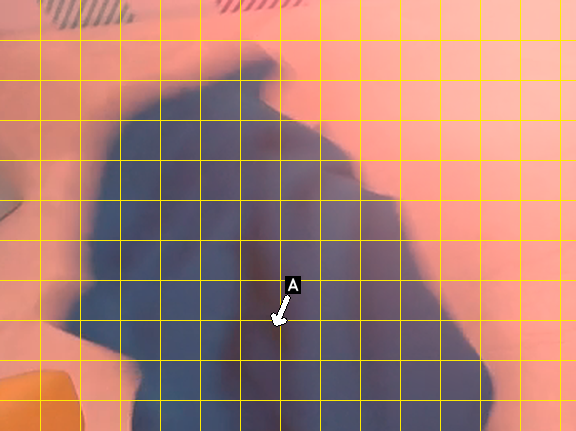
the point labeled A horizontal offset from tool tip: Left: 4.8 centimetres.
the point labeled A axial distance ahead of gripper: 15.1 centimetres.
